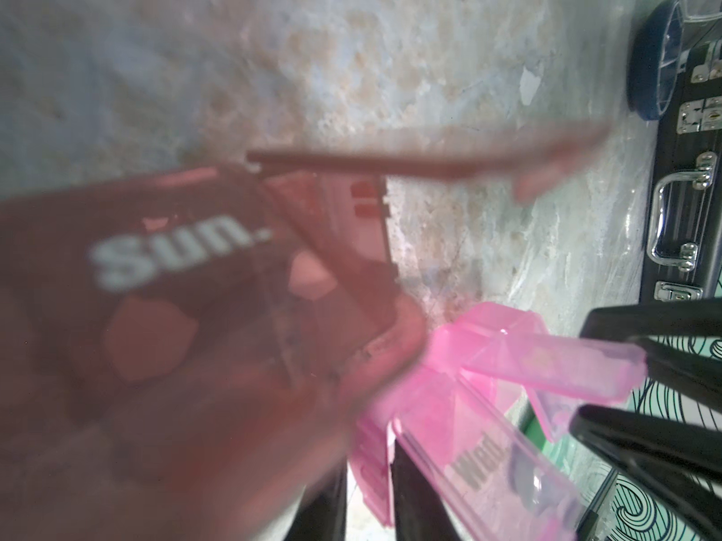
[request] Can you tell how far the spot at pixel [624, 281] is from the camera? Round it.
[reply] 32 centimetres
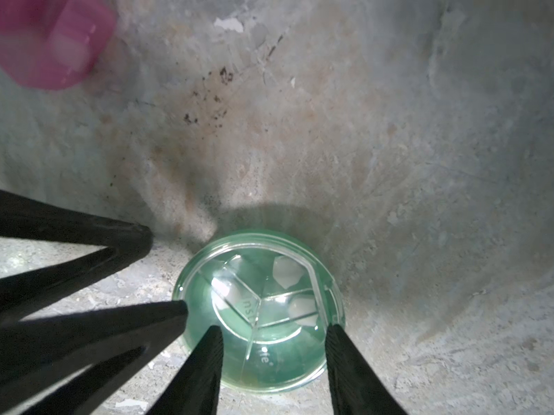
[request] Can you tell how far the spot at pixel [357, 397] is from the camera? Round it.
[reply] 6 centimetres
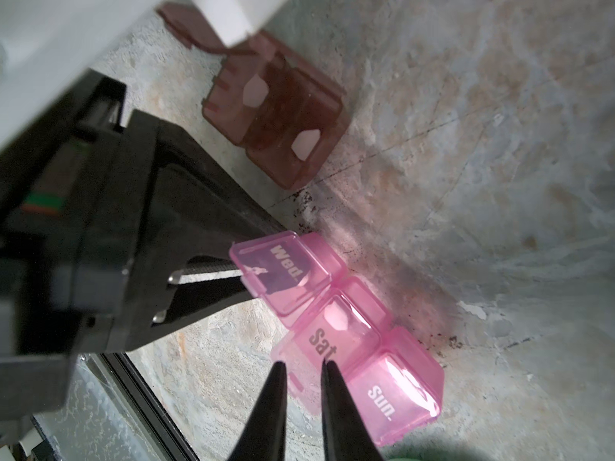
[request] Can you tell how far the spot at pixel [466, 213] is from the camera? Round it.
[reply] 11 centimetres
